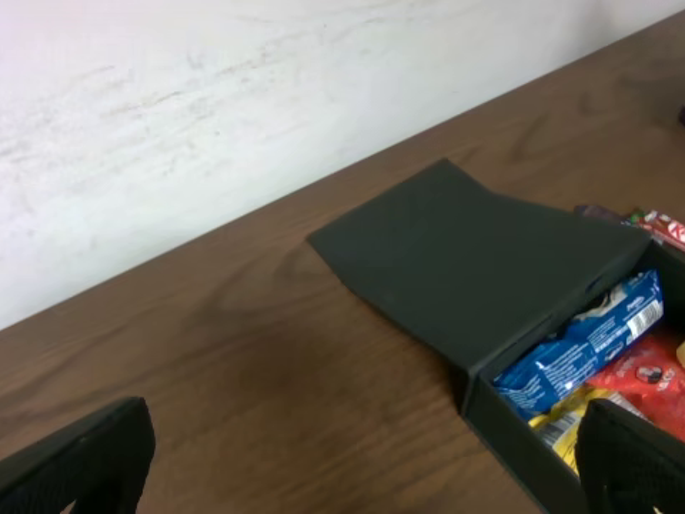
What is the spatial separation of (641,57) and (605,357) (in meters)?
0.542

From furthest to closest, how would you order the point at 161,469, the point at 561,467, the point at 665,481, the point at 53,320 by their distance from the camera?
the point at 53,320 → the point at 161,469 → the point at 561,467 → the point at 665,481

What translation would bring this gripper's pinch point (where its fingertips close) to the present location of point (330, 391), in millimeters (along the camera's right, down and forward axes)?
(-13, 82, 305)

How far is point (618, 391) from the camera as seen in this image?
0.338m

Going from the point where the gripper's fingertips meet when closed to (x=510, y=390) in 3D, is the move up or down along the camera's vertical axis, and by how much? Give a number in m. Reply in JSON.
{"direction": "down", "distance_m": 0.064}

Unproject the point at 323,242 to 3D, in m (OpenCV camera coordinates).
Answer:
(-0.021, -0.016, 0.505)

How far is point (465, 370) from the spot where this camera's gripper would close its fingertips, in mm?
245

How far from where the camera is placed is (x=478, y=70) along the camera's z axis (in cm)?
59.9

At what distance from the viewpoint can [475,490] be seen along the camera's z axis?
34.0 cm

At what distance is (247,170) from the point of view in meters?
0.523

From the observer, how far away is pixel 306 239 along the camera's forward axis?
51.1 centimetres

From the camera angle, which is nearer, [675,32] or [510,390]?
[510,390]

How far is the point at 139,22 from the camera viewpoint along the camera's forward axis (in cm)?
38.1

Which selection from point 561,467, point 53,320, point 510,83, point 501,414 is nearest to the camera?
point 561,467

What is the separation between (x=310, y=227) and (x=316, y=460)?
24.8 cm

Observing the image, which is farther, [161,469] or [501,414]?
[161,469]

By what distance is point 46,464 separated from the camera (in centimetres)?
6.8

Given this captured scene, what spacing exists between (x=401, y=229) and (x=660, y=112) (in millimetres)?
394

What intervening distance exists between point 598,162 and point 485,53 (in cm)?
19.7

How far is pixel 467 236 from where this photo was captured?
0.458m

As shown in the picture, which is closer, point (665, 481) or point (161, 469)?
point (665, 481)

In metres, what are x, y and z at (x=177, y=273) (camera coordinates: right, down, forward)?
(-0.176, 0.018, 0.501)

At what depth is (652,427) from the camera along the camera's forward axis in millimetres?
76

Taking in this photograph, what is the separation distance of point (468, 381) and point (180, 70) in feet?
1.182

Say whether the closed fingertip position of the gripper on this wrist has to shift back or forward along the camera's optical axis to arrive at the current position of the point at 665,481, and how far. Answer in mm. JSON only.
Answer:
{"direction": "back", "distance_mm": 29}

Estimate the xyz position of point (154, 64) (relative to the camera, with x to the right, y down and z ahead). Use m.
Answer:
(-0.163, -0.167, 0.407)

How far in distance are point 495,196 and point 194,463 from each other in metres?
0.391
